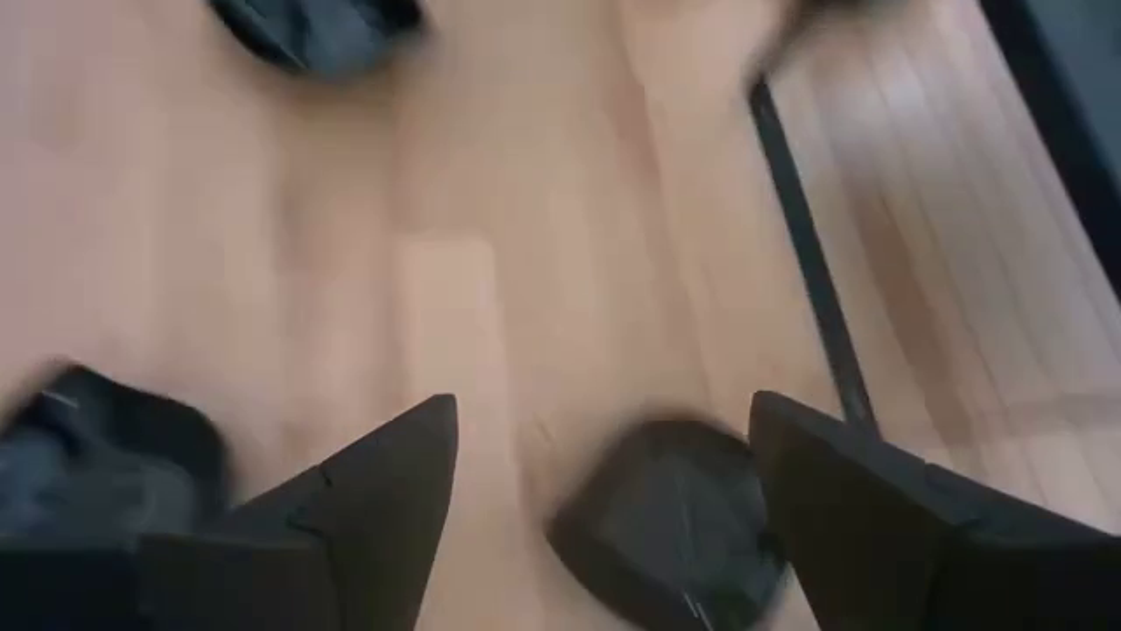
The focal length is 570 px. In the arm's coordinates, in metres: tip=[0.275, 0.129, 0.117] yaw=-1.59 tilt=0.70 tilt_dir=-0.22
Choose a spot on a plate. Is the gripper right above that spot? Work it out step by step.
Plate: pixel (675, 516)
Where the gripper would land: (526, 466)
Offset right in the picture ≈ 0.055 m
Offset up in the picture ≈ -0.020 m
Picture right, in the arm's axes = (cos(yaw), sin(yaw)) = (cos(-1.59), sin(-1.59)) = (-0.019, -1.000)
Picture up, in the arm's axes = (-sin(yaw), cos(yaw)) = (1.000, -0.019)
Move = offset right × picture right + offset up × picture up = 0.055 × (-0.019, -1.000) + (-0.020) × (1.000, -0.019) = (-0.021, -0.055) m
Goal = tip + move = (0.275, 0.129) + (-0.021, -0.055) = (0.254, 0.074) m
Distance to move = √((-0.021)² + (-0.055)²) = 0.059 m
Lined up (within 0.02 m)? 0.059 ≥ 0.02, so no
